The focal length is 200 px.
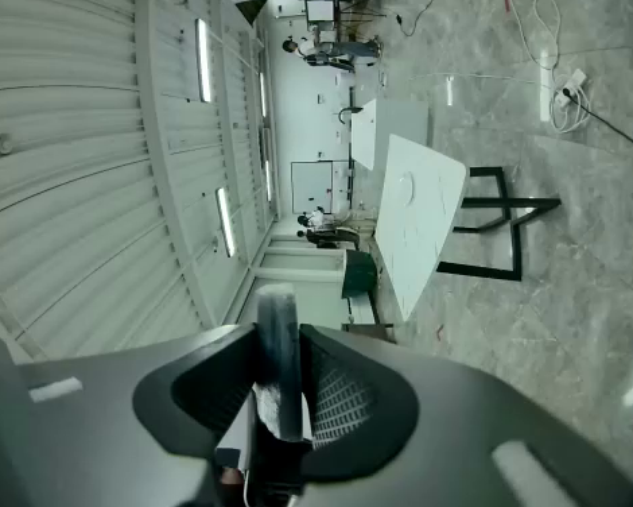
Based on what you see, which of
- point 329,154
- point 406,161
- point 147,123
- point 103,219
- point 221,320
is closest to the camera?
point 406,161

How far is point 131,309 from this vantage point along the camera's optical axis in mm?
1630

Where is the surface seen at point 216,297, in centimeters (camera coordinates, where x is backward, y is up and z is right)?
(-363.8, -89.2, -190.8)

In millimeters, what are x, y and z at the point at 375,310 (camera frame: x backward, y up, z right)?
(-4151, -1168, 1198)

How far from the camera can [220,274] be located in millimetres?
3767

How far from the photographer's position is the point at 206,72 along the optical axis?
1.89m

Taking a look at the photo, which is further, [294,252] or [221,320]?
[294,252]

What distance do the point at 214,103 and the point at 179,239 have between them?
2.72m

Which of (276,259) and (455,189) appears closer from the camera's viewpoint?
(455,189)

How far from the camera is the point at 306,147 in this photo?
18.007 ft

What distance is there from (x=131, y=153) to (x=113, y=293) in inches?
57.01

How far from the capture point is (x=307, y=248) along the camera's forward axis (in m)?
6.00

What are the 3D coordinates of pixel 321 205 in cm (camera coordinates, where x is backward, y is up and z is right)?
(-497.5, 117.9, 13.1)

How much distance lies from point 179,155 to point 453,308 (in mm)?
3653

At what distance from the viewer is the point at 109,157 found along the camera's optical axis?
1.15 meters

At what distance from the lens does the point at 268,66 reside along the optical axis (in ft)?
13.46

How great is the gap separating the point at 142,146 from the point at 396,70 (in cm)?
364.2

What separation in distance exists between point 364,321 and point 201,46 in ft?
17.30

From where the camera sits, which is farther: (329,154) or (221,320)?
(329,154)

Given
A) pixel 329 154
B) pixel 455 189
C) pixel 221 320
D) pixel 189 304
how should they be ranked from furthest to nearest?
1. pixel 329 154
2. pixel 221 320
3. pixel 189 304
4. pixel 455 189

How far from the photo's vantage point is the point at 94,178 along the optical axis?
1.05m

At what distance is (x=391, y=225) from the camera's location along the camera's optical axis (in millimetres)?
1243

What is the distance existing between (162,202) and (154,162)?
49.8 cm
